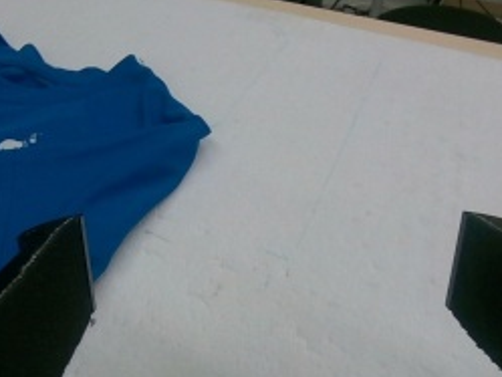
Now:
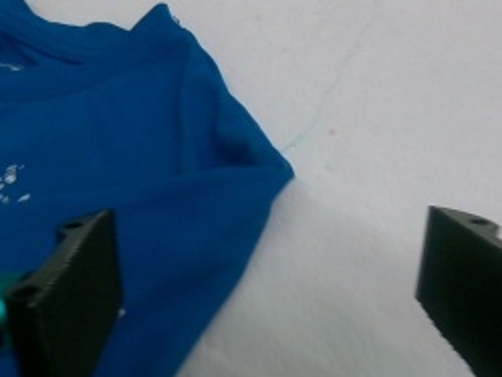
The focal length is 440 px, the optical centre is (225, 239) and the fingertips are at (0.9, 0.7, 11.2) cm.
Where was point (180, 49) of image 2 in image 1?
[142, 76]
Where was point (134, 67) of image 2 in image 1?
[112, 87]
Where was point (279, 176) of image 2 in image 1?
[203, 127]
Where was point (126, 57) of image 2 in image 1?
[107, 82]
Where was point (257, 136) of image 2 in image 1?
[190, 113]
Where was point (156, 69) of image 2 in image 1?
[127, 87]
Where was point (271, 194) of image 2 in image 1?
[197, 139]
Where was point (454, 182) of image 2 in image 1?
[309, 143]
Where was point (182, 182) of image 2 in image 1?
[143, 134]
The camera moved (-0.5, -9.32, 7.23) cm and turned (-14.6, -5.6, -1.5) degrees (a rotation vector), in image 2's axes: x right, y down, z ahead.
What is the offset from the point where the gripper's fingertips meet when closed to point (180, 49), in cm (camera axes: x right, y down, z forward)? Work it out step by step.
Same point in image 1: (142, 76)
Lens distortion: small
With the camera's turn undone = (142, 76) rotated by (14.6, 5.6, 1.5) degrees = (184, -67)
Shift in y = -67 − 49 = -116 px
Pixels from centre = -67 − 239 = -306 px
Depth = (focal length × move down − pixels from centre × move ahead) / shift = (440 × (-9.32) − (-306) × 7.23) / (-116) = (-4100.8 − (-2212.38)) / (-116) = -1888.42 / (-116) = 16.3 cm
Right of the camera = (x − centre x) × depth / focal length = (180 − 225) × 16.3 / 440 = -1.7 cm
Down from the camera = (y − centre y) × depth / focal length = (49 − 239) × 16.3 / 440 = -7.0 cm
From the fingertips = (right, down, depth) − fingertips = (-1.7, -7.0, 16.3) − (0.9, 0.7, 11.2) = (-2.6, -7.7, 5.1) cm
Between the fingers? no
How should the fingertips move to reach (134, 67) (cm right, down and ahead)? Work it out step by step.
Same point in image 1: (112, 87)
Lens distortion: small
With the camera's turn undone = (112, 87) rotated by (14.6, 5.6, 1.5) degrees = (151, -52)
Shift in y = -52 − 67 = -119 px
Pixels from centre = -52 − 239 = -291 px
Depth = (focal length × move down − pixels from centre × move ahead) / shift = (440 × (-9.32) − (-291) × 7.23) / (-119) = (-4100.8 − (-2103.93)) / (-119) = -1996.87 / (-119) = 16.8 cm
Right of the camera = (x − centre x) × depth / focal length = (134 − 225) × 16.8 / 440 = -3.5 cm
Down from the camera = (y − centre y) × depth / focal length = (67 − 239) × 16.8 / 440 = -6.6 cm
From the fingertips = (right, down, depth) − fingertips = (-3.5, -6.6, 16.8) − (0.9, 0.7, 11.2) = (-4.4, -7.3, 5.6) cm
Between the fingers? no
